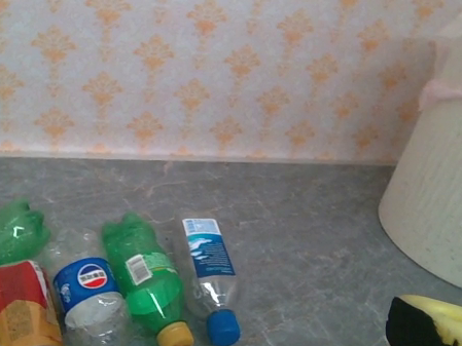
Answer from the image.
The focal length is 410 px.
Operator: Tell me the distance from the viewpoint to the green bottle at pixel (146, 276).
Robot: 0.384 meters
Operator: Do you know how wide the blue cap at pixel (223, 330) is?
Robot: 0.030 meters
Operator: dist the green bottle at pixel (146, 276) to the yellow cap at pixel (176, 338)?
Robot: 0.062 meters
